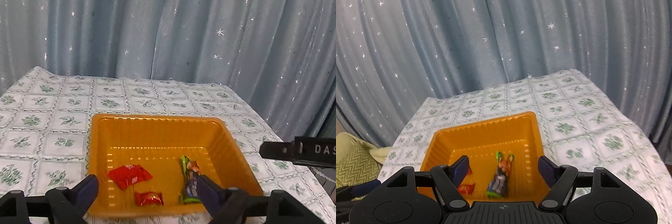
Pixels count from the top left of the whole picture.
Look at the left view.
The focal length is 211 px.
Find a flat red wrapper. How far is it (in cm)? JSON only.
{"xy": [130, 176], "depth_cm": 34.4}
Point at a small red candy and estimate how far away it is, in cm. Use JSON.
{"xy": [149, 199], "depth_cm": 32.1}
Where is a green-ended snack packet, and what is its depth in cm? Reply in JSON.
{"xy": [189, 178], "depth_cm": 36.2}
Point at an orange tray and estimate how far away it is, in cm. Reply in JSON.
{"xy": [97, 158], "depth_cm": 31.8}
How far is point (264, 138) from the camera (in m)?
0.533
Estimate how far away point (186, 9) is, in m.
0.679
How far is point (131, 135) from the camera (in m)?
0.416
